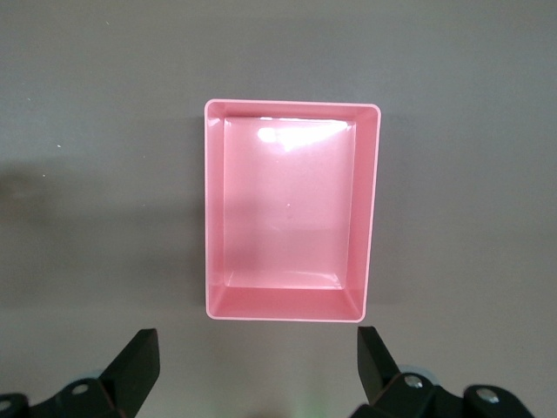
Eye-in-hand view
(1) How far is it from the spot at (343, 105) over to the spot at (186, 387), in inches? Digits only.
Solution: 22.8
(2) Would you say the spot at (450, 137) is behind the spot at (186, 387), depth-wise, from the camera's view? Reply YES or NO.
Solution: NO
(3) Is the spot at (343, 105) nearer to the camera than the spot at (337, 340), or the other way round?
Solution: spot at (343, 105)
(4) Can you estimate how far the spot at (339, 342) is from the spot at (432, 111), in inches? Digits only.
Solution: 17.1
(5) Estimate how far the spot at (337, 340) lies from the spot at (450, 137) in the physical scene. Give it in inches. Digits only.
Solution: 16.1
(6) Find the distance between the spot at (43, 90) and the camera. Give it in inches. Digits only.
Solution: 21.3
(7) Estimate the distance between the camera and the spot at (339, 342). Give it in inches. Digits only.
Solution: 24.5
